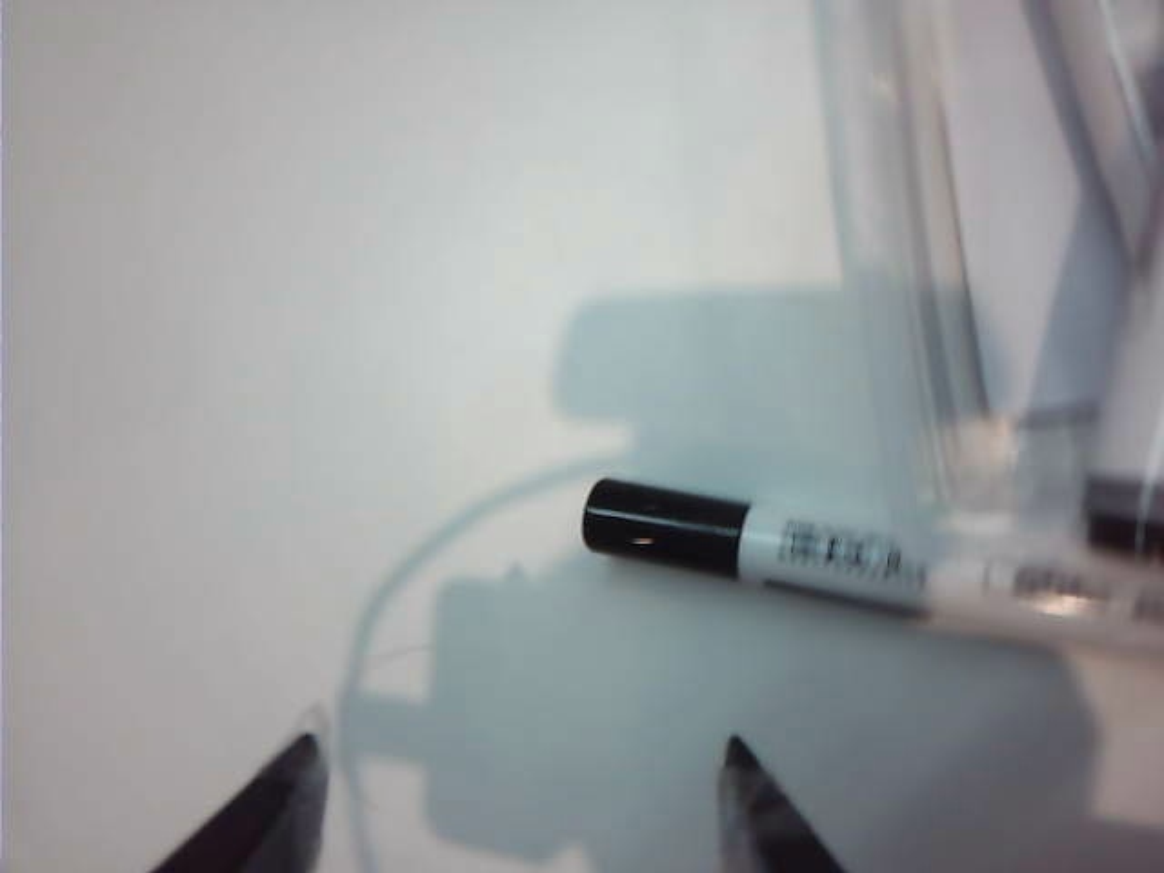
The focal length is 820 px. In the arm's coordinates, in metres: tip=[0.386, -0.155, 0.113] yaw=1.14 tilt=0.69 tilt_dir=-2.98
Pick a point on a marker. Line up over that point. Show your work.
Marker: at (1088, 599)
Spot straight below the gripper: (706, 652)
Offset right in the picture ≈ 0.065 m
Offset up in the picture ≈ 0.017 m
Picture right, in the arm's axes = (cos(yaw), sin(yaw)) = (cos(1.14), sin(1.14)) = (0.418, 0.909)
Picture up, in the arm's axes = (-sin(yaw), cos(yaw)) = (-0.909, 0.418)
Move = offset right · picture right + offset up · picture up = 0.065 · (0.418, 0.909) + 0.017 · (-0.909, 0.418) = (0.012, 0.066) m
New position = tip + move = (0.386, -0.155) + (0.012, 0.066) = (0.398, -0.089) m
Distance to move = √(0.012² + 0.066²) = 0.067 m
Lined up to begin with (within 0.02 m)? 0.067 ≥ 0.02, so no
